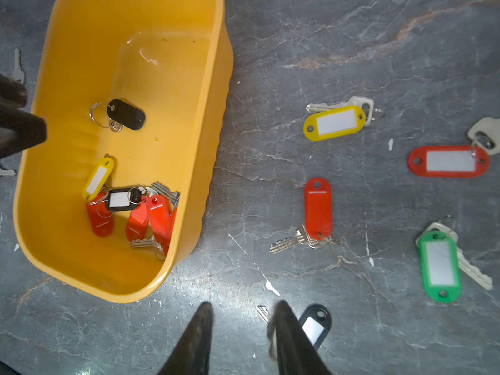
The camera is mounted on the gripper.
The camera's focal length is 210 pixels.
Suppose someone pokes the black-tagged key at <119, 199> so it slides left in the picture; does it go away from the centre or toward the centre of the frame? Answer in JSON.
Answer: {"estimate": "away from the centre"}
If you cut the photo vertically between the black-tagged key at <119, 199> and the yellow-tagged key at <342, 121>, would the yellow-tagged key at <342, 121> be on the left-hand piece? Answer in JSON.
Answer: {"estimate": "no"}
When packing items in order from the camera's right side to its left side, would the gripper be packed after the red-tagged key at <432, 160>? Answer in JSON.
Answer: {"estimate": "yes"}
In top-left-origin pixel coordinates, would checking whether the y of the black-tagged key at <119, 199> is below the y of the black tag at <130, 116> numerically return true? Answer in JSON.
Answer: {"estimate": "no"}
From the camera's view, does putting your hand on the left side of the red-tagged key at <432, 160> and pushing move the red-tagged key at <432, 160> toward the black tag at <130, 116>? Answer in JSON.
Answer: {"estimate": "no"}
Which way could the black tag at <130, 116> slide in the image and risk hitting the yellow-tagged key at <342, 121>, right or left? Answer in JSON.
Answer: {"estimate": "right"}
